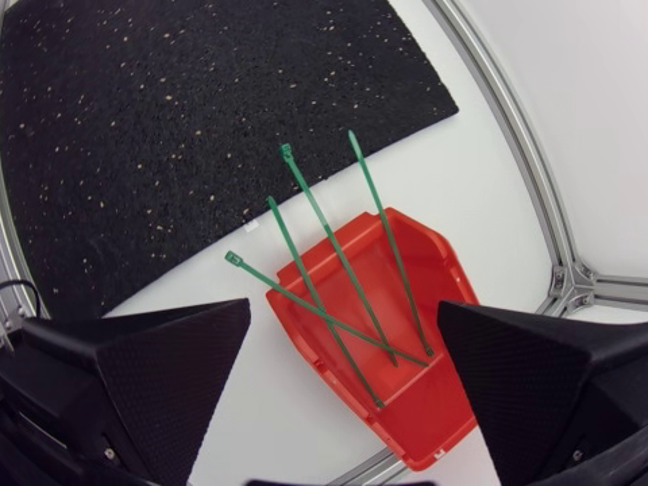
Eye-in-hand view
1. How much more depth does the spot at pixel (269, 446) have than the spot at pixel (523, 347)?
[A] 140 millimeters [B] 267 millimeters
B
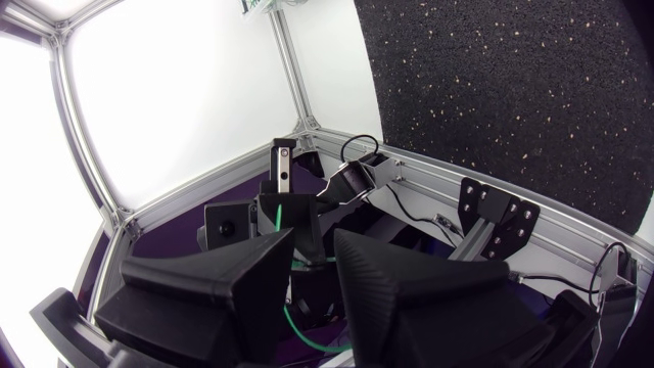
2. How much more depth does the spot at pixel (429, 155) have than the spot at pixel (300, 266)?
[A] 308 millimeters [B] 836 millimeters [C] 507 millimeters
A
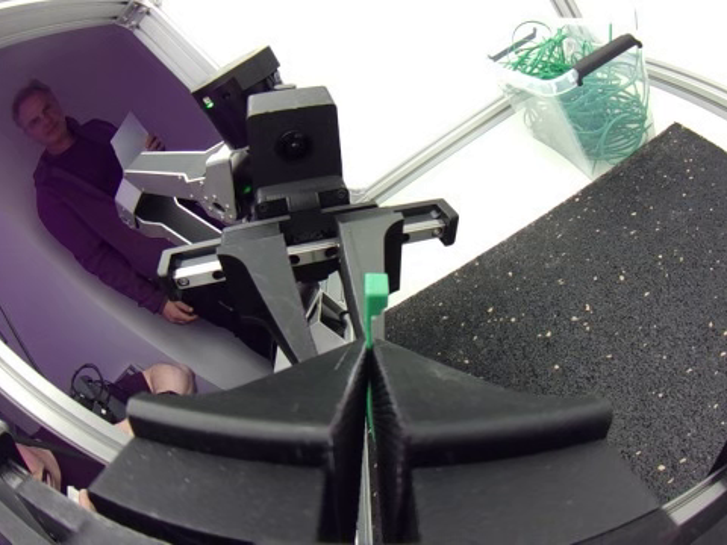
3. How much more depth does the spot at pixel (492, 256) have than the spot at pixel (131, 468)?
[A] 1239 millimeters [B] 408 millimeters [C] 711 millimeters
B
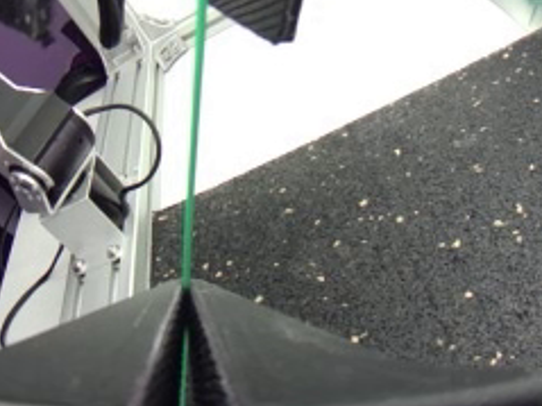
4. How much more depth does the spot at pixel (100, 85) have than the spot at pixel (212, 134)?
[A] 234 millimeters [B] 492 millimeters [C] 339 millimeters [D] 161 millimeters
A
